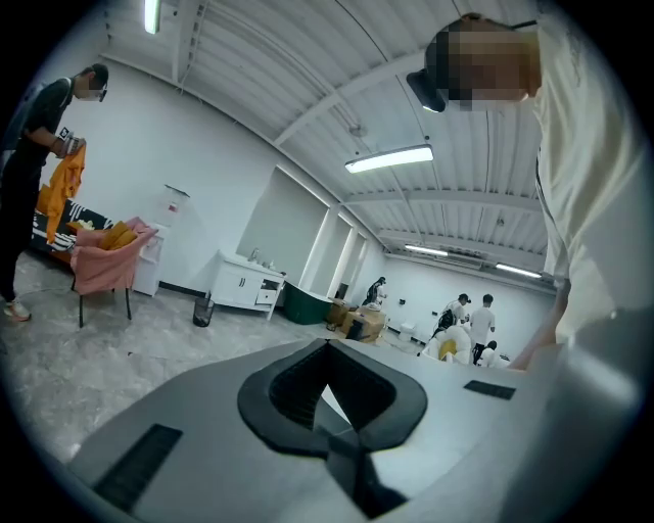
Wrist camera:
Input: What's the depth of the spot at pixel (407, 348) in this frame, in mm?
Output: 3428
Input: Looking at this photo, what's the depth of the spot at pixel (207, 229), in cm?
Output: 195.4
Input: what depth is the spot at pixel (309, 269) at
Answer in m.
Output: 3.475
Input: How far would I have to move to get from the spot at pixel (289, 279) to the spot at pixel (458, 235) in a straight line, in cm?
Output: 402.6
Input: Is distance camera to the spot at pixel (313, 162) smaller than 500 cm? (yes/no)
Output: yes
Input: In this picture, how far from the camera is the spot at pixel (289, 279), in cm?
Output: 321.9
